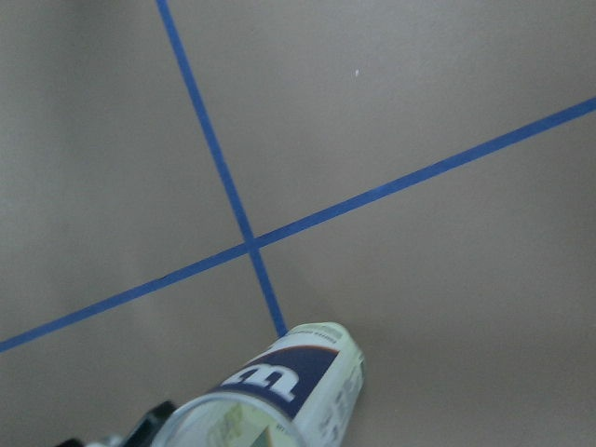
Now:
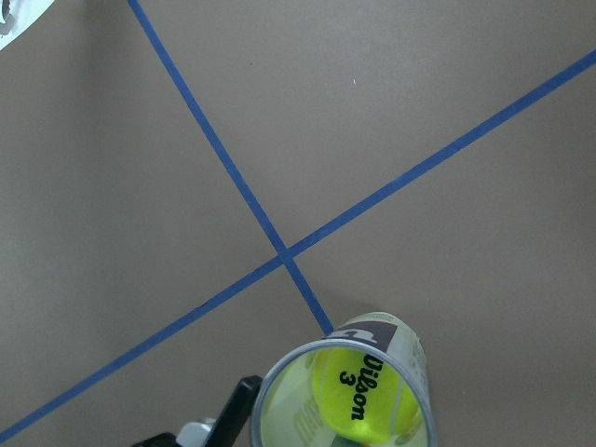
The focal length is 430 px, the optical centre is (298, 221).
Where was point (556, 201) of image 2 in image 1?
[536, 243]
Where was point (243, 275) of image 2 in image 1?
[206, 255]
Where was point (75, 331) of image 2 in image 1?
[31, 279]
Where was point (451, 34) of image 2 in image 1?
[469, 41]
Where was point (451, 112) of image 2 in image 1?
[450, 127]
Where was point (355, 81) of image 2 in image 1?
[357, 72]
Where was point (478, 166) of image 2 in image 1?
[465, 190]
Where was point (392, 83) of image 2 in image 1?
[396, 83]
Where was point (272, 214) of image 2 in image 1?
[246, 199]
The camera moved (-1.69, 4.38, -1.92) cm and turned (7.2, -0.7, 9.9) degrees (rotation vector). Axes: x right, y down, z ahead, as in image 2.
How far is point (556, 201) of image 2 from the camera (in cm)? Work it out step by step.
Same point in image 1: (536, 243)
Lens distortion: small
Without the rotation = (536, 243) rotated by (-7.2, 0.7, -9.9) degrees = (550, 255)
Parallax in y = 255 - 201 = 54 px
Pixels from centre = 255 - 221 = 34 px
Depth = (focal length * move down - pixels from centre * move ahead) / parallax = (430 * 4.38 - 34 * (-1.92)) / 54 = (1883.4 - (-65.28)) / 54 = 1948.68 / 54 = 36.1 cm
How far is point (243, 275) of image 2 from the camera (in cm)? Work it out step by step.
Same point in image 1: (206, 255)
Lens distortion: small
Without the rotation = (206, 255) rotated by (-7.2, 0.7, -9.9) degrees = (222, 325)
Parallax in y = 325 - 275 = 50 px
Pixels from centre = 325 - 221 = 104 px
Depth = (focal length * move down - pixels from centre * move ahead) / parallax = (430 * 4.38 - 104 * (-1.92)) / 50 = (1883.4 - (-199.68)) / 50 = 2083.08 / 50 = 41.7 cm
